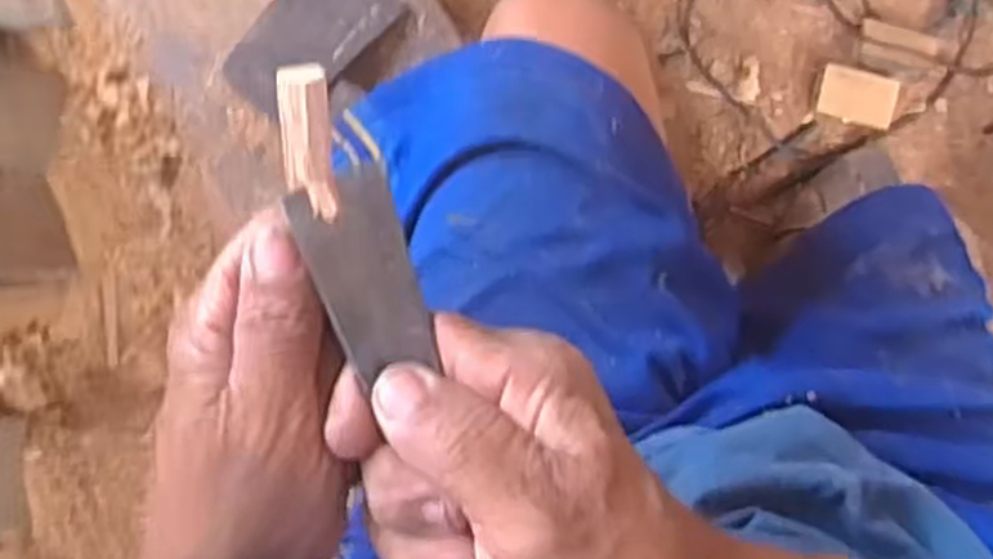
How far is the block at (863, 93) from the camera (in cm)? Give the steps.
Endpoints: (817, 89), (897, 108)
Physical span ≈ 10.1 cm
Apparent span = sqrt((897 - 817)^2 + (108 - 89)^2) = 82 px
Focal length ≈ 1030 px
Distance = focal length * physical span / apparent span = 1030 * 10.1 / 82 = 126.9 cm
